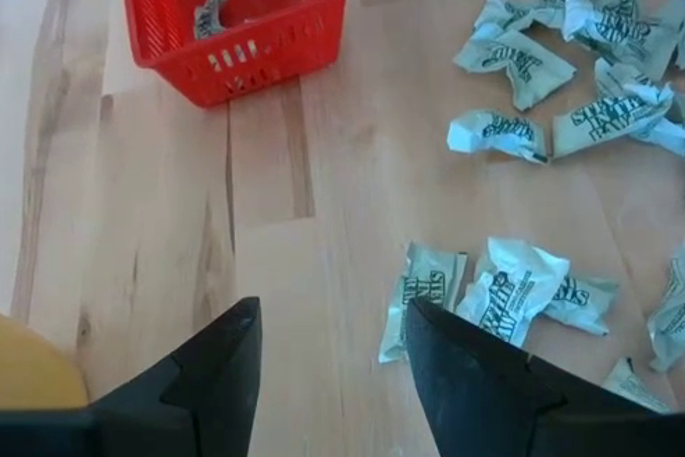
If I draw an arrow from the green-and-white packet seen at (482, 129) to the gripper, does it point right or left?
Answer: left
With x increasing rightward, is the step dx from the image centre to the green-and-white packet seen at (482, 129) positive?
Answer: yes
